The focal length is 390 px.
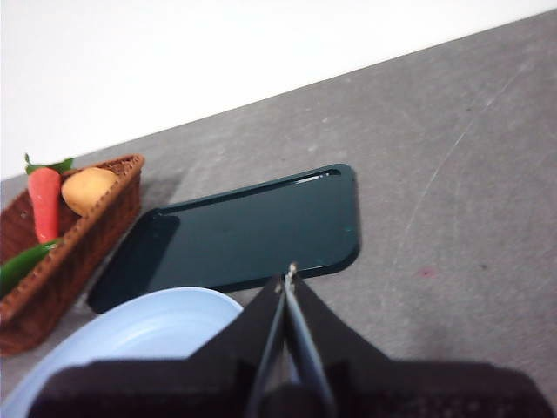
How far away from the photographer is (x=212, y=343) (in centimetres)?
8.6

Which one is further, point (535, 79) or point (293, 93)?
point (293, 93)

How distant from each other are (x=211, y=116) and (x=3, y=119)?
1.441 feet

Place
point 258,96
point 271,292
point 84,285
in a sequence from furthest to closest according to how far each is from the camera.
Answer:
point 258,96
point 84,285
point 271,292

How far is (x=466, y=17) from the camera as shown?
64.6 centimetres

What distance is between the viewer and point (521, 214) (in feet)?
0.966

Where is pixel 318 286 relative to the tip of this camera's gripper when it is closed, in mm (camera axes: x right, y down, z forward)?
(25, 31, 180)

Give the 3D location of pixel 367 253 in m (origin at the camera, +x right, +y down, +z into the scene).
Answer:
(0.066, 0.037, 0.314)

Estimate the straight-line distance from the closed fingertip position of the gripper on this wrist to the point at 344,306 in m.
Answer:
0.166

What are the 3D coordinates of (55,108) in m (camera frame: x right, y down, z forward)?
(-0.463, -0.200, 0.793)

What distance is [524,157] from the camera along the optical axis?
0.348 m

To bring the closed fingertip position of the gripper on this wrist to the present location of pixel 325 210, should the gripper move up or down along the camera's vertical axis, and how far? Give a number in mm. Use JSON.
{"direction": "up", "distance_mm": 27}

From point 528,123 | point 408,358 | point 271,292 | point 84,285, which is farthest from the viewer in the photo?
point 84,285

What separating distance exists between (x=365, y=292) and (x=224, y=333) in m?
0.208

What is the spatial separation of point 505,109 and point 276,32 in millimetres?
410

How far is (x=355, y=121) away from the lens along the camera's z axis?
527 millimetres

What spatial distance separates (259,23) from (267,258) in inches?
19.23

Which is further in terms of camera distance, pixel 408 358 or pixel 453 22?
pixel 453 22

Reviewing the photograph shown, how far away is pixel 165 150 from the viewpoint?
695 mm

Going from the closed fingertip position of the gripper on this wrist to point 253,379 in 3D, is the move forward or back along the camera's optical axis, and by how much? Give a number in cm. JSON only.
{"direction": "back", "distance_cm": 5.0}

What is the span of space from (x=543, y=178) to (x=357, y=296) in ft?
0.599

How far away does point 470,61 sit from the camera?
562 millimetres

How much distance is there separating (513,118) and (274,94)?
1.449ft

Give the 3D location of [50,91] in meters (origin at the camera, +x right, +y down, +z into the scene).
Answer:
(-0.460, -0.227, 0.773)

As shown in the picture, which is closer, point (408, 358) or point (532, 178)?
point (408, 358)

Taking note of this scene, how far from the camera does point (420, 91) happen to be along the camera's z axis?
1.763ft

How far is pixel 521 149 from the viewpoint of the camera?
35.9cm
